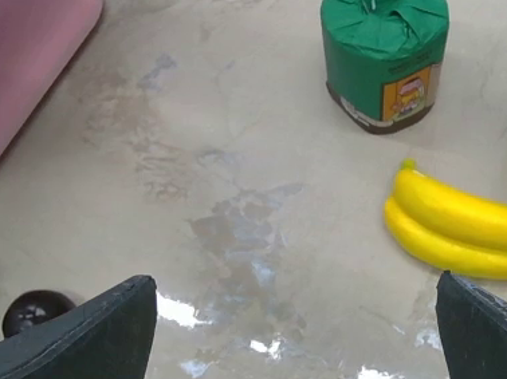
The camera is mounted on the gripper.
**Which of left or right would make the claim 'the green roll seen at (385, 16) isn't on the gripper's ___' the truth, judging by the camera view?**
left

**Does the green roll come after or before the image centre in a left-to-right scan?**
after

